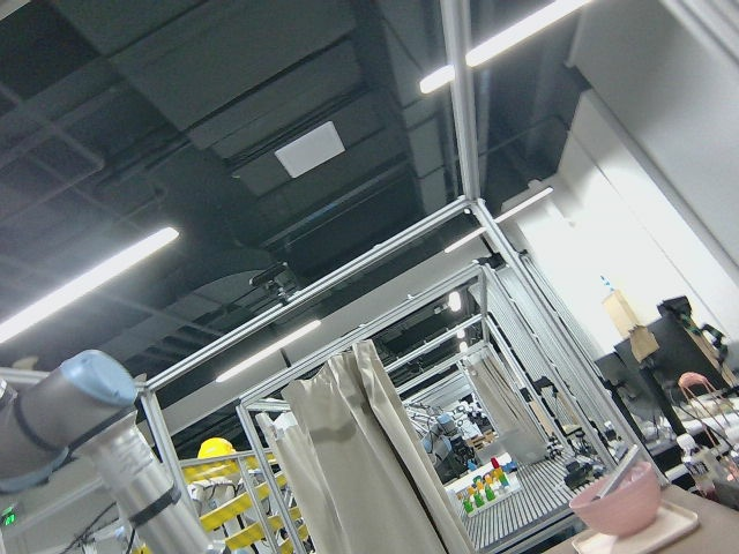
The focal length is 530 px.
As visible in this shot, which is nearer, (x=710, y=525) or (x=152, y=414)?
(x=710, y=525)

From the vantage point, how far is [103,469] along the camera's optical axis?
849 millimetres

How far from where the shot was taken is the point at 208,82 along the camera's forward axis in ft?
10.318

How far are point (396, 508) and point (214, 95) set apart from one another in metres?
2.570

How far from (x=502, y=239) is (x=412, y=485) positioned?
3.361ft

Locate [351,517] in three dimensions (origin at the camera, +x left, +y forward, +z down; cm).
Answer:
(7.4, 205.7, 93.4)

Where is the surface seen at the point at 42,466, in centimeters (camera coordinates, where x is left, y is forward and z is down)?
(53.4, 86.3, 31.1)

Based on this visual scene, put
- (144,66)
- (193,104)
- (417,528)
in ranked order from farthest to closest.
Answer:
(193,104) → (144,66) → (417,528)

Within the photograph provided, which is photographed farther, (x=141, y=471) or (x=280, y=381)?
(x=280, y=381)

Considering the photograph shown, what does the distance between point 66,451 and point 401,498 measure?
1.361m

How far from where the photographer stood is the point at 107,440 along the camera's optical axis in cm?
85.3

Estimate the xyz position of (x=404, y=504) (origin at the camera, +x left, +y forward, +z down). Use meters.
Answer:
(-0.124, 1.959, 0.843)

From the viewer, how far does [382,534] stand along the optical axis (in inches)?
78.78

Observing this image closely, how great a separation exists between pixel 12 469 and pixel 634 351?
7.235 ft

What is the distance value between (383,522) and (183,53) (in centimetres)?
252.7

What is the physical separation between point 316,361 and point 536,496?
110.7cm

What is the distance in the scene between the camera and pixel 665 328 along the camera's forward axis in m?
2.075

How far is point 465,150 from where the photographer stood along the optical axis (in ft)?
4.154

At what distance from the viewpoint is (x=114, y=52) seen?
265.1 cm

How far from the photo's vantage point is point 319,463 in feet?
6.980

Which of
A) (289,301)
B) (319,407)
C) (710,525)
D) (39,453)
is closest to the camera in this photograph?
(39,453)

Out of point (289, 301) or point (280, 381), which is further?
point (280, 381)

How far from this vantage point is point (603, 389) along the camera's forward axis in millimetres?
1381
